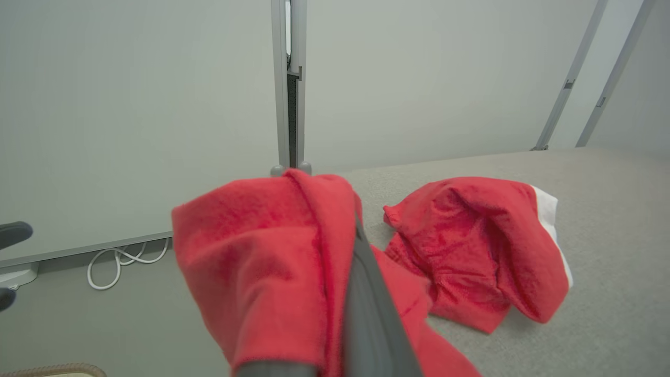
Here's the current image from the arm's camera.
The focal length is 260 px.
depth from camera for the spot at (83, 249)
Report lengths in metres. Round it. 0.64
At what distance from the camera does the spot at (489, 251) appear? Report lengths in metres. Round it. 0.21
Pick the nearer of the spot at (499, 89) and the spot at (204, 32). spot at (204, 32)
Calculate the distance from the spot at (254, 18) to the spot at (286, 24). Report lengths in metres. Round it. 0.07
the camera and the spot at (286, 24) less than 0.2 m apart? no
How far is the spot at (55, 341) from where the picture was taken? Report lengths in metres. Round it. 0.50
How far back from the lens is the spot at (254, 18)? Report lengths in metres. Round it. 0.54
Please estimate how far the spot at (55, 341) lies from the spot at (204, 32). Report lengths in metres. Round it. 0.73
